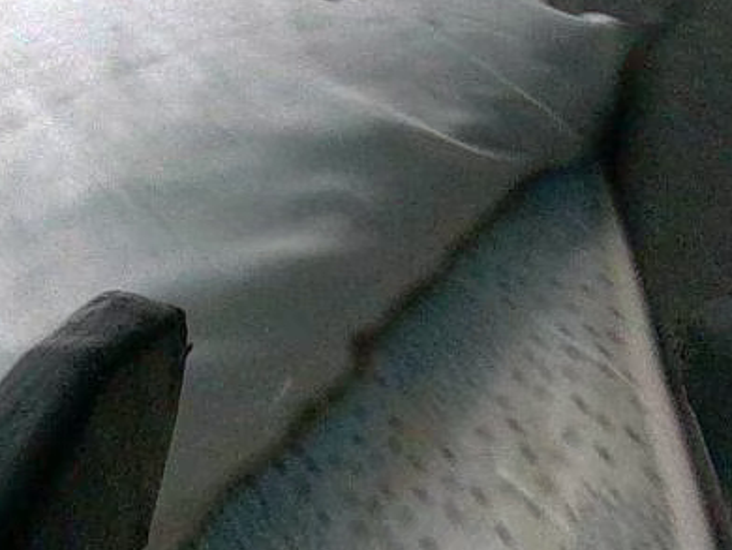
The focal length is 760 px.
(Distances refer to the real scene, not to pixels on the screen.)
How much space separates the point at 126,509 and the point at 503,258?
38.5cm

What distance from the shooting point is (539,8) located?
46.4 centimetres

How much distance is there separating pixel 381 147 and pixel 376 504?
0.15 metres

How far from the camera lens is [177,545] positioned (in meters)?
0.30

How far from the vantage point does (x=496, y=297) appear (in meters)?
0.43

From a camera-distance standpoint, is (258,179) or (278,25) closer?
(258,179)

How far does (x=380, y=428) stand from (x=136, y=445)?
279mm

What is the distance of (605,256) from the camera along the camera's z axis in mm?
457

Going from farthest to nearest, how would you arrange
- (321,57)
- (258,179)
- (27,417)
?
1. (321,57)
2. (258,179)
3. (27,417)

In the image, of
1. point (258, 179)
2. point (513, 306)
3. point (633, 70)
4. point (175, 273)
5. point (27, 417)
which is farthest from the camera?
point (633, 70)

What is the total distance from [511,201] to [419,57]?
0.14 metres

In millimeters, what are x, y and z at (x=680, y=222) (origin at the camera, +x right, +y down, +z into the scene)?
(161, -27, 391)

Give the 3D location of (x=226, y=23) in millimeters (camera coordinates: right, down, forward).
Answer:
(-63, -114, 347)

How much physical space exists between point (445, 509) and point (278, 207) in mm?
146

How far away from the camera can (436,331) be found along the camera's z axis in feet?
1.33

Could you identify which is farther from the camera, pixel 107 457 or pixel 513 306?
pixel 513 306

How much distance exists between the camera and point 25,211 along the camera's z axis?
0.833 ft

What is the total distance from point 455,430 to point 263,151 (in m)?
0.16

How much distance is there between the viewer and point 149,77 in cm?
31.0

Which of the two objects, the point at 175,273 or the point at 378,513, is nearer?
the point at 175,273

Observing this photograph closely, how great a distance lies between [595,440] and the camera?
0.35 m

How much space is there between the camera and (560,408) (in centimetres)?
36.8

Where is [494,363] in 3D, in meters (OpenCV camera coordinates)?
(0.066, 0.045, 0.391)
